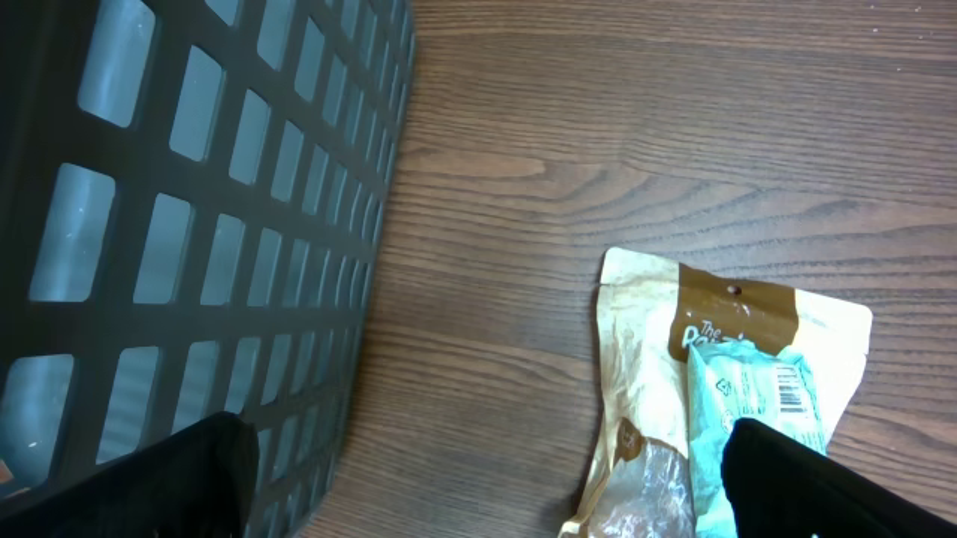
What's the forward offset of the teal packet from the fingertips along the tool axis (cm)? Tell me briefly.
Close to 12.6 centimetres.

Tell me the sideways distance I'd have to cover to line up with the teal packet. I need it in cm. Answer in a sentence.
It's 13.8 centimetres right.

